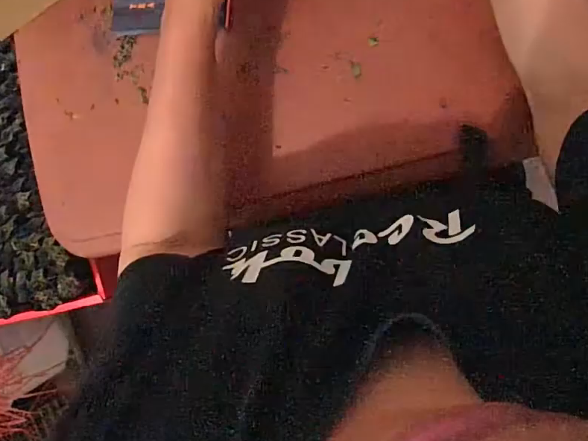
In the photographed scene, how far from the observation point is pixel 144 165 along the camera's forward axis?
1.126 feet

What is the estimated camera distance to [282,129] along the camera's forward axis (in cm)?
41.9

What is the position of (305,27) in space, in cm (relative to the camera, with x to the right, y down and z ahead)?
(1.3, -17.7, 39.7)

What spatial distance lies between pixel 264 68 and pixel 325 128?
0.264 ft

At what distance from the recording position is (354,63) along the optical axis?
39.5cm

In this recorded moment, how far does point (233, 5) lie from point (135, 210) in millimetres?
217

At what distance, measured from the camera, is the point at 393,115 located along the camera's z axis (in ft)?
1.297

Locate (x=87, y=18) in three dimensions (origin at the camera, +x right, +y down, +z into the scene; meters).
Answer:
(-0.233, -0.229, 0.447)

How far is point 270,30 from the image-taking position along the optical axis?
0.403 metres

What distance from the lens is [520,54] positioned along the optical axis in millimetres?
298

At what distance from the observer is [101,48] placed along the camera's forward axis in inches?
17.67

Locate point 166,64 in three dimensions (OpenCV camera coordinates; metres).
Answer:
(-0.096, -0.118, 0.323)

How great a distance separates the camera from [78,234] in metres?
0.524

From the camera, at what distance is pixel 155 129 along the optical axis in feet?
1.095
